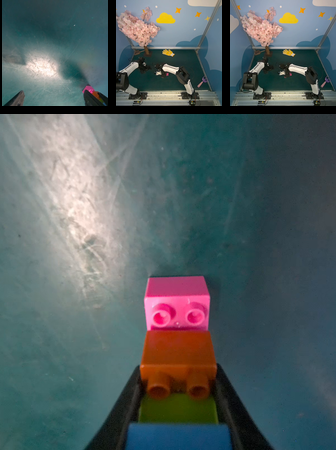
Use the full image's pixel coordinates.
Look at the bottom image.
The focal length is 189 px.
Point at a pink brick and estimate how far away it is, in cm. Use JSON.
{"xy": [177, 303], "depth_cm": 9.0}
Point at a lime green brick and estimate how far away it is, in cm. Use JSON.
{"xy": [177, 409], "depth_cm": 7.3}
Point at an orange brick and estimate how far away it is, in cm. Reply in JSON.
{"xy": [177, 355], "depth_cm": 7.9}
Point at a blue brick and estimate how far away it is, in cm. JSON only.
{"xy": [177, 436], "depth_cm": 5.6}
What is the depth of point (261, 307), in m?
0.117
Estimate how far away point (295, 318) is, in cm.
12.2
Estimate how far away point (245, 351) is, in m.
0.133
